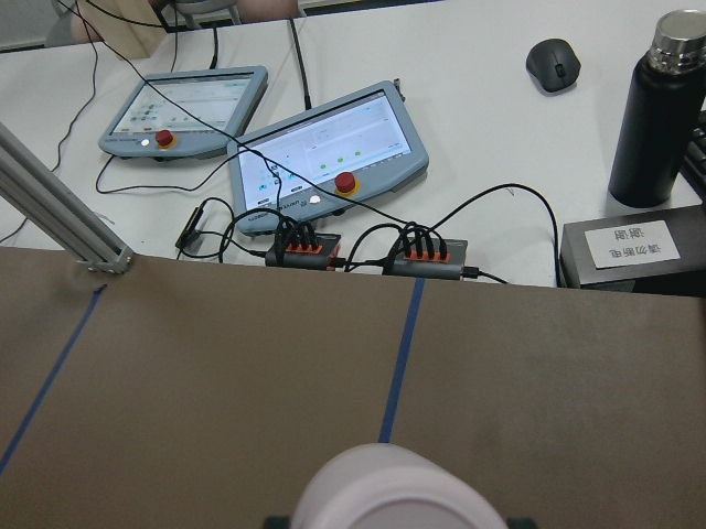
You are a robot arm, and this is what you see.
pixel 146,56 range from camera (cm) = 117.6
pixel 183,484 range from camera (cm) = 47.4
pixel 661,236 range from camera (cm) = 52.8
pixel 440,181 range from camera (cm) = 73.8
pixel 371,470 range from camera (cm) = 17.7
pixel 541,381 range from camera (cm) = 44.4
